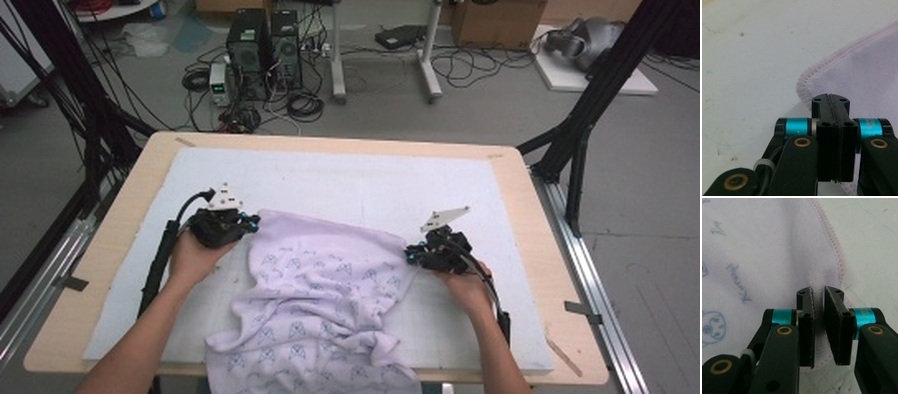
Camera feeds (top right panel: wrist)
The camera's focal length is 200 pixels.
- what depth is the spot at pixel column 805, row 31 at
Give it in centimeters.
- ~21.9 cm
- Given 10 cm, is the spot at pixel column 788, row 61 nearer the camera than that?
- No
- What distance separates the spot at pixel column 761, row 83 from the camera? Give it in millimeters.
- ~188 mm
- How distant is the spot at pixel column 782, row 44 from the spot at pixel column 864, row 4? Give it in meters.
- ~0.111 m
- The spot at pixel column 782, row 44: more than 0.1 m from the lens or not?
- Yes
